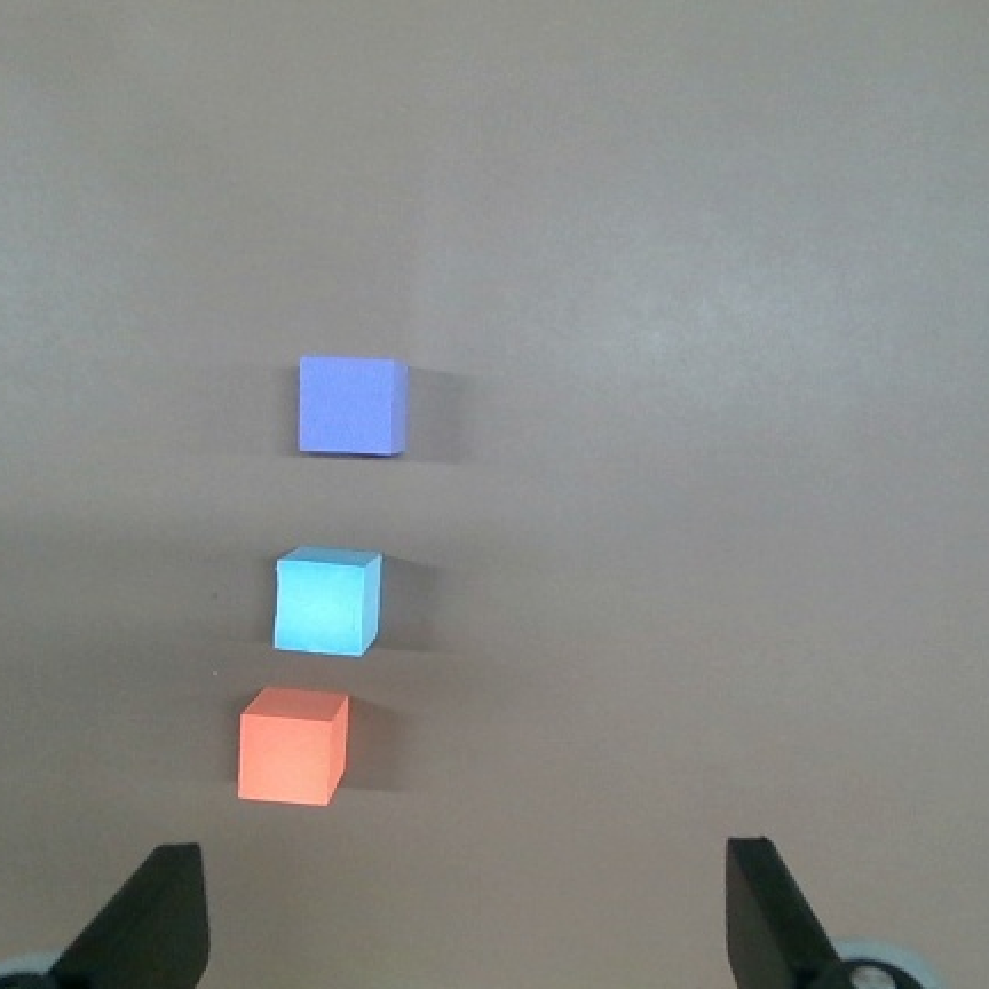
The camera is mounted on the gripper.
From what you can see, is the blue block at pixel [353, 399] too wide to fit between fingers opened to 3 cm?
A) Yes
B) No

A

What vertical direction in the picture is the blue block at pixel [353, 399] from the orange block at pixel [294, 731], up or down?
A) up
B) down

A

